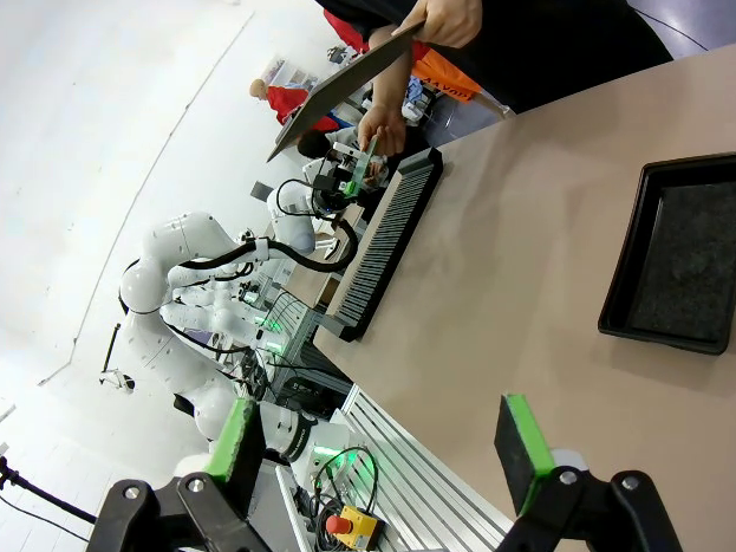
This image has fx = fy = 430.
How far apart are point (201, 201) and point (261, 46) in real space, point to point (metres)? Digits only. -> 2.21
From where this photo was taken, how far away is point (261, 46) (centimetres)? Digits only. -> 492
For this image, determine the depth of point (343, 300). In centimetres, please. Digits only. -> 106
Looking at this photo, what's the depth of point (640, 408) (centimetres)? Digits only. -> 30
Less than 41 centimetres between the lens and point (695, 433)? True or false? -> true
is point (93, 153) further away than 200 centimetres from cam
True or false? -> true
